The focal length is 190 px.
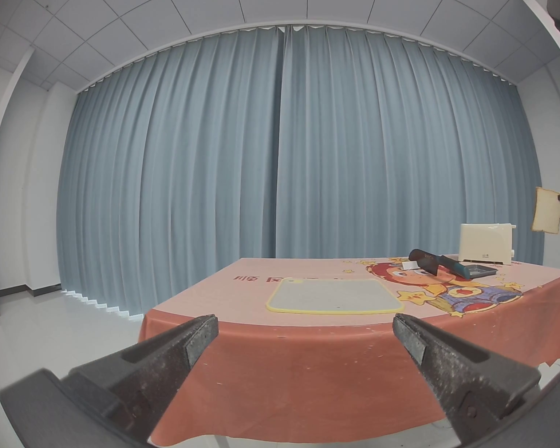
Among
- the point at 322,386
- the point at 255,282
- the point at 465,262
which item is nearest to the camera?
the point at 322,386

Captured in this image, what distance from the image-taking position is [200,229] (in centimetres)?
144.1

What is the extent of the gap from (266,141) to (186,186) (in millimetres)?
723

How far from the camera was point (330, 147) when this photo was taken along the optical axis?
4.267ft

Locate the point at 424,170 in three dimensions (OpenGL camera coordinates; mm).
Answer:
(1136, 432, -1225)

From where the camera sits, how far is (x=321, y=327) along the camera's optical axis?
0.831 feet

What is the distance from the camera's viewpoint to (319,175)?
1338mm

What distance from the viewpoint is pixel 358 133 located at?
1273 mm

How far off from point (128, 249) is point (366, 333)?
199.6 cm

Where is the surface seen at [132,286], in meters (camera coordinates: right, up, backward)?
(-1.420, -0.582, -1.516)

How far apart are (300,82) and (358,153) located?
2.541ft

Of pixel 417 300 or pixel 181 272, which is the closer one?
pixel 417 300

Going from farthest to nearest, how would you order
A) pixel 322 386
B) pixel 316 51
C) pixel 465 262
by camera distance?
pixel 316 51, pixel 465 262, pixel 322 386

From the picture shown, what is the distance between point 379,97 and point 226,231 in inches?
64.36

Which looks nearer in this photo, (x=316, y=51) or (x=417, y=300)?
(x=417, y=300)

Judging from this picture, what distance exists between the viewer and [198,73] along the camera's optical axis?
1447mm

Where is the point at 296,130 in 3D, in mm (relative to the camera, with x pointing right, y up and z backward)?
(118, 709, -1340)

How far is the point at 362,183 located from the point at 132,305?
232.5 centimetres

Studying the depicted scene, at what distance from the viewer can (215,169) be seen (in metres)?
1.389

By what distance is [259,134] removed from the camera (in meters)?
1.349

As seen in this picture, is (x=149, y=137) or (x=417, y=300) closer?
(x=417, y=300)

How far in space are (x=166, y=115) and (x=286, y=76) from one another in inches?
43.86

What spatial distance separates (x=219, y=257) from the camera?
1400 millimetres
